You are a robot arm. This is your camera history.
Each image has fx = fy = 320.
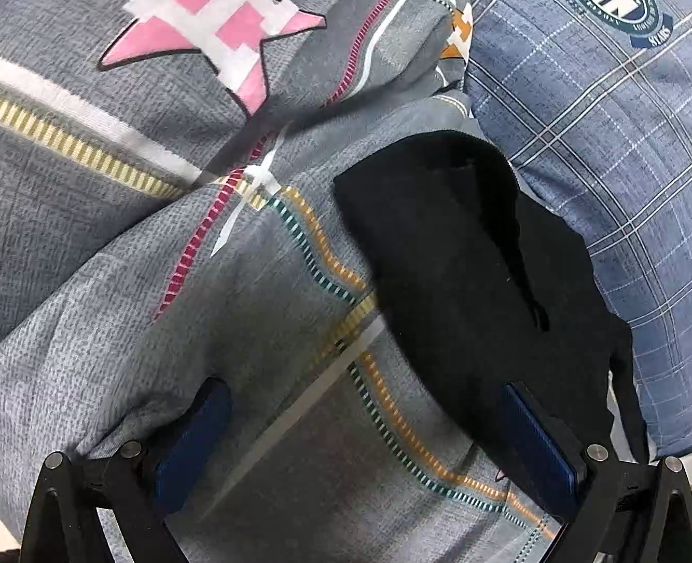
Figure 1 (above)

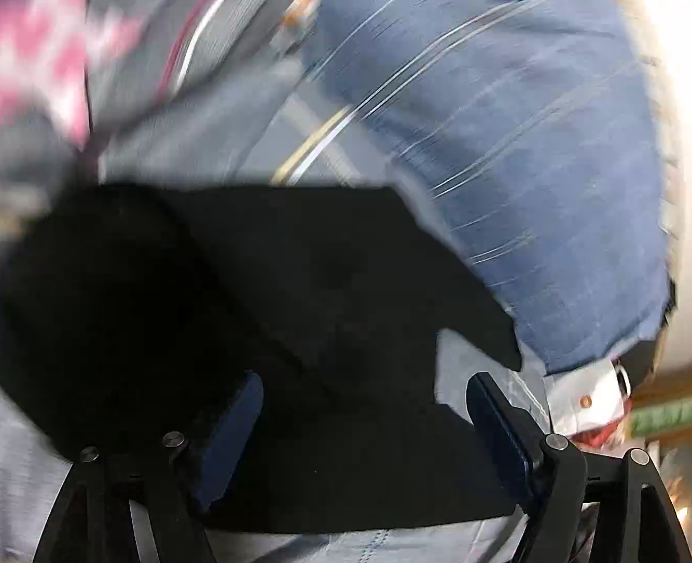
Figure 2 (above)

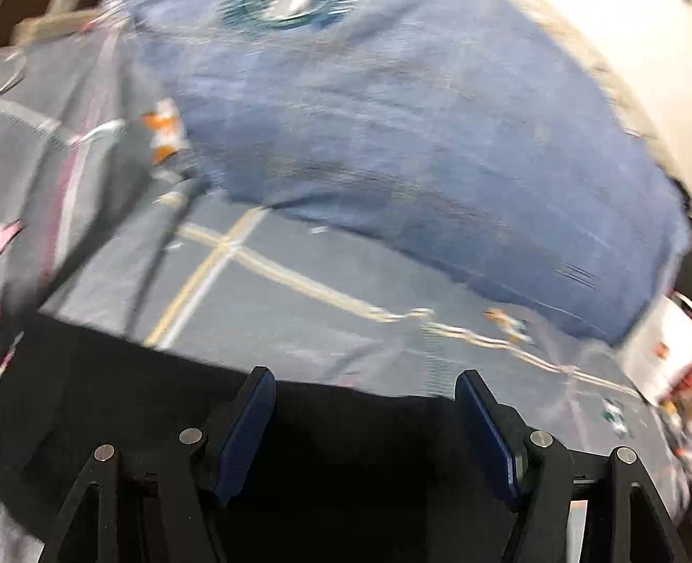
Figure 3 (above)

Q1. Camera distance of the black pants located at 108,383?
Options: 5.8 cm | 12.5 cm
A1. 12.5 cm

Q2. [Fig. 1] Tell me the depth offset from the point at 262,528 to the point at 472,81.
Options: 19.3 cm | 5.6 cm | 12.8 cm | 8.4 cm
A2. 19.3 cm

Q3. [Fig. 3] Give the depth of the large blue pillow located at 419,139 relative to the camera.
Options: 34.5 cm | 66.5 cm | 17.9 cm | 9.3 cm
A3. 34.5 cm

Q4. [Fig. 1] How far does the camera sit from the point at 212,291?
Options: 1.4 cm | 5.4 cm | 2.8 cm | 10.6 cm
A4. 10.6 cm

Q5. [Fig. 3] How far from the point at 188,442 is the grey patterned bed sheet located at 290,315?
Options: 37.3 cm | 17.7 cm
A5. 17.7 cm

